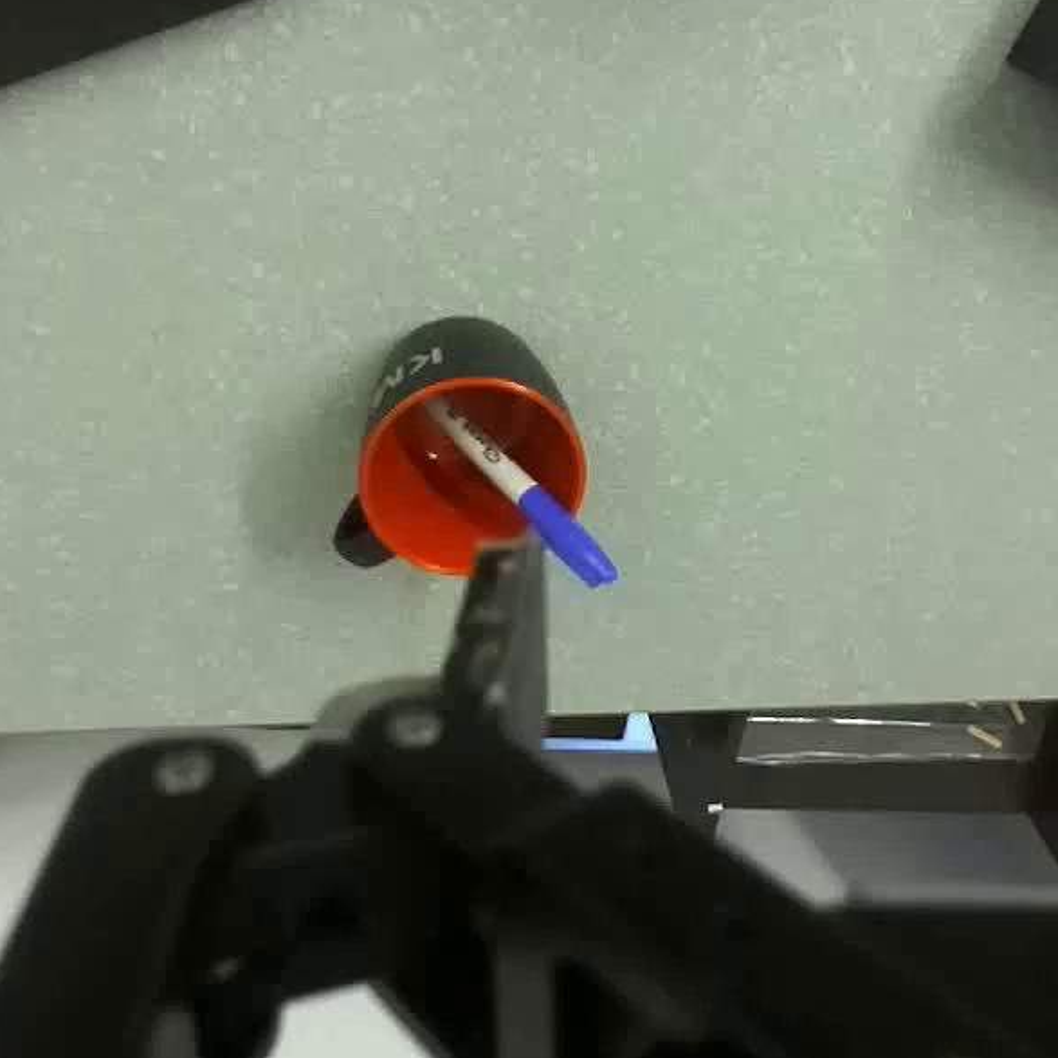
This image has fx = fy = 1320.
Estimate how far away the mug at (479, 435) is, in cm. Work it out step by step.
True size ≈ 10.4 cm
Edges: (443, 575), (507, 329)
Size in the image = √((507 − 443)² + (575 − 329)²) = 254 px
Distance = focal length × true size / size in the image = 1320 × 10.4 / 254 = 54.0 cm
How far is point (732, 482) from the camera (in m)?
0.64
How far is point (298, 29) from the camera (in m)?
0.51
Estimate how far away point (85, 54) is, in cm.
48.8
